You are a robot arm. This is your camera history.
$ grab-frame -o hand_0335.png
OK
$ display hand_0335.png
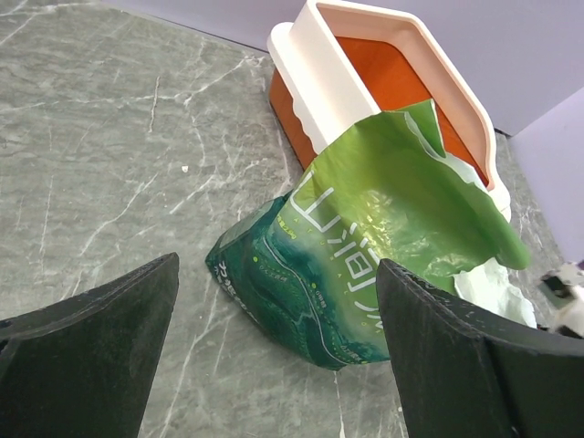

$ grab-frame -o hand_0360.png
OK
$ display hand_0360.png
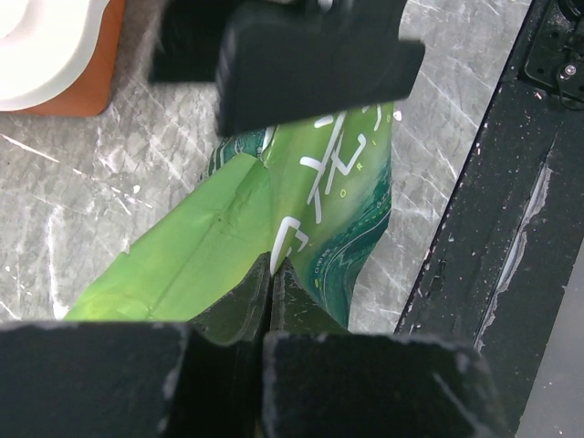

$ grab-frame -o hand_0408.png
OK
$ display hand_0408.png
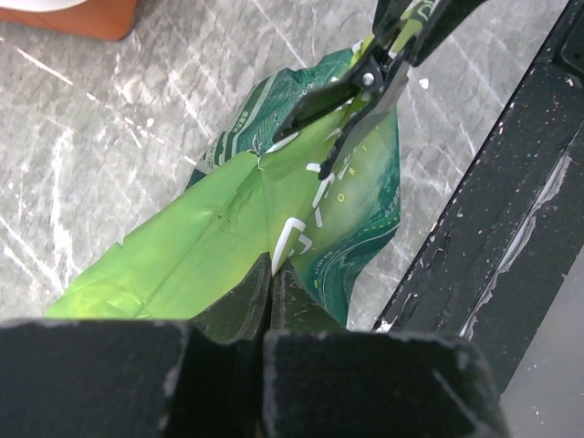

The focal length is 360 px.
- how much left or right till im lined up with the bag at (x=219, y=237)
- Left by 2.9 cm.
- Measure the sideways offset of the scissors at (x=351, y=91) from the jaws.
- Right by 2.9 cm.
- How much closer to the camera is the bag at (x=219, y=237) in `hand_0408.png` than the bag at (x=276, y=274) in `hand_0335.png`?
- 13.3 cm.
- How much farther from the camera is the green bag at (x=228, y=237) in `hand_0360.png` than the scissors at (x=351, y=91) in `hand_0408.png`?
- 4.1 cm.
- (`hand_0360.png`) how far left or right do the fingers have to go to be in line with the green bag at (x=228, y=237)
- Left by 2.5 cm.
